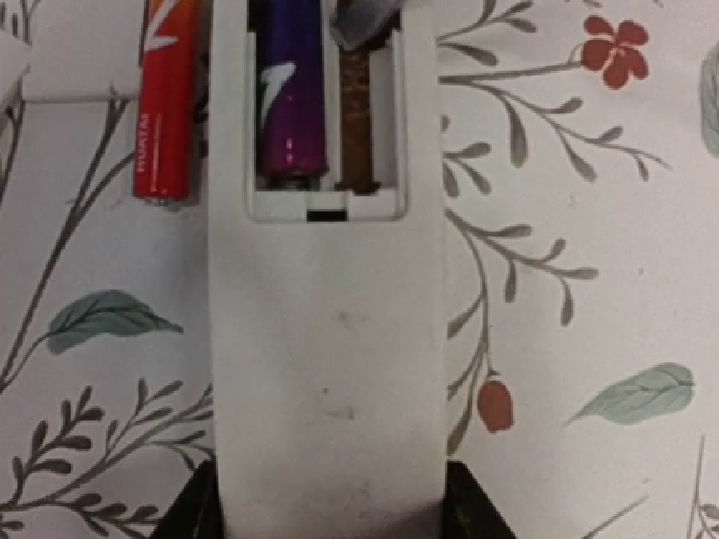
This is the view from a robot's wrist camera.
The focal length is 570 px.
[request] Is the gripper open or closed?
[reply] It is open, with its dark fingers spread apart at the bottom of the view.
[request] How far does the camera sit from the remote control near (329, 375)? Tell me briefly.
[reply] I'd estimate 0.078 m.
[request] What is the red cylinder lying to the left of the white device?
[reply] It is a battery with HUATAI printed on it.
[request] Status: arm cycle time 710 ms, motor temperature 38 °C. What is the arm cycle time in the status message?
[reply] 710 ms
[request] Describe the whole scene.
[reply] A long white device, which looks like a remote control, lies with its battery compartment open on a white surface printed with leaves and flowers. A purple battery is in the compartment, and a red battery lies to the left. Dark gripper fingers show at the bottom edge.
